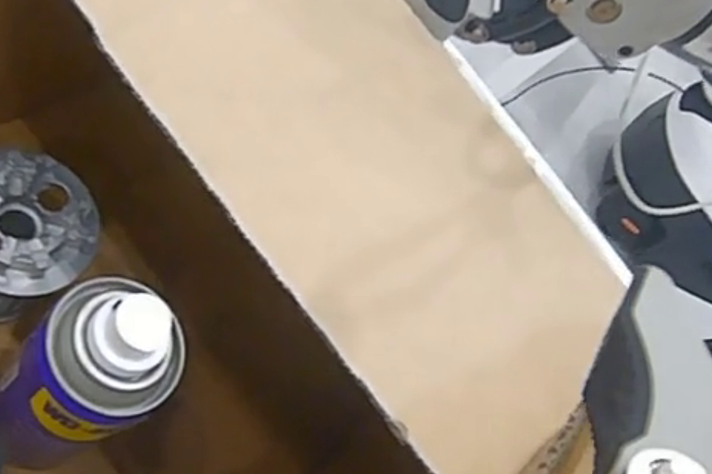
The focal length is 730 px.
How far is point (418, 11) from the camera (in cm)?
28.5
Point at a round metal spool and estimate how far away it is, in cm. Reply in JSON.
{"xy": [16, 213], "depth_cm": 26.8}
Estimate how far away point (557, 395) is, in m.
0.24
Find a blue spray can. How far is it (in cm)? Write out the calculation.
Pixel: (97, 376)
Edge pixels: (53, 303), (113, 433)
Apparent size = sqrt((113 - 53)^2 + (433 - 303)^2) = 143 px
True size: about 4.3 cm
Depth = focal length * true size / apparent size = 730 * 4.3 / 143 = 22.0 cm
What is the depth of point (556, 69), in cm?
206.9
